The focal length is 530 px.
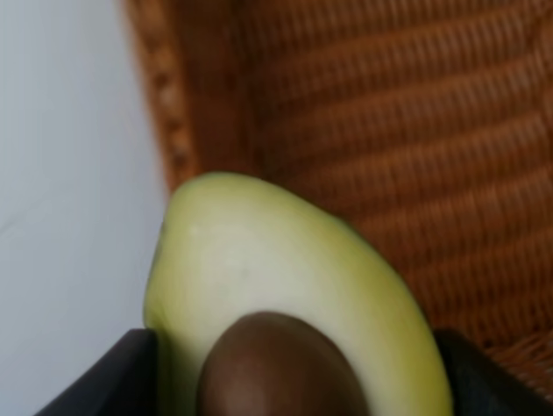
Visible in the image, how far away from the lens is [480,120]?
22.5cm

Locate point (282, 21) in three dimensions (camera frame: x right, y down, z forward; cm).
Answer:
(0.2, -7.5, 21.5)

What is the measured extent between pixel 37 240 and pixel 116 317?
0.153 ft

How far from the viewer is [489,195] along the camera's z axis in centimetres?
22.6

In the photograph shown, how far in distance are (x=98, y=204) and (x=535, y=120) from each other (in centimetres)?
19.0

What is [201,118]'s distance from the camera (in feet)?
0.583

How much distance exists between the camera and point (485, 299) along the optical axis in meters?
0.227

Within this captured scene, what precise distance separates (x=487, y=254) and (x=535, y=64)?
0.271 ft

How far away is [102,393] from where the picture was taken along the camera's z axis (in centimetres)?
9.7

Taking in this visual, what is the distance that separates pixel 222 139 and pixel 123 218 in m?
0.069

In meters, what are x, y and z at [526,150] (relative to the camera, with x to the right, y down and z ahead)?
(0.106, -0.024, 0.226)

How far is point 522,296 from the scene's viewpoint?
0.228 m

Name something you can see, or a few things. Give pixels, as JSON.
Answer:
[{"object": "halved avocado", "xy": [284, 268]}]

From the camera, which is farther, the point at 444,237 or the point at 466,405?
the point at 444,237

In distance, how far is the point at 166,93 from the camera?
16.9 cm

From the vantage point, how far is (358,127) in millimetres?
220

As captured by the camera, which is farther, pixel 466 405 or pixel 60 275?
pixel 60 275

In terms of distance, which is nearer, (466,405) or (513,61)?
(466,405)
